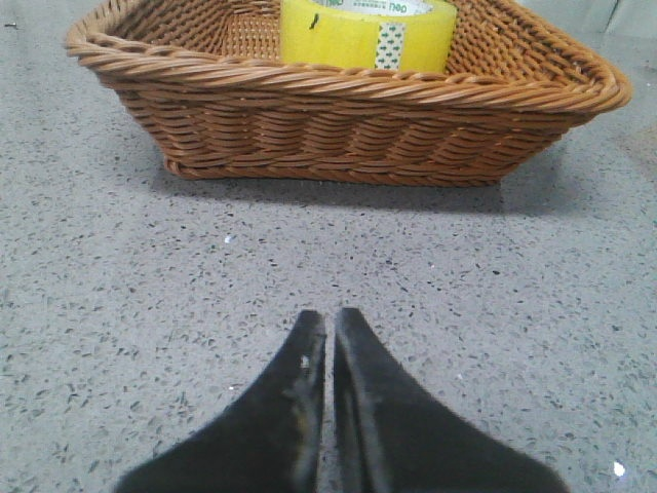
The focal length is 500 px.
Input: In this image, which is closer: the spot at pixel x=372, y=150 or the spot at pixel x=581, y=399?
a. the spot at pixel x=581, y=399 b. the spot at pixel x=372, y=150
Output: a
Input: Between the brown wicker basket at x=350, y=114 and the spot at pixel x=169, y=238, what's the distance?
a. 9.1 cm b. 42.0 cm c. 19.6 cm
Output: a
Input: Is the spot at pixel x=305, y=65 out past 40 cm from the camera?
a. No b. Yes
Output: a
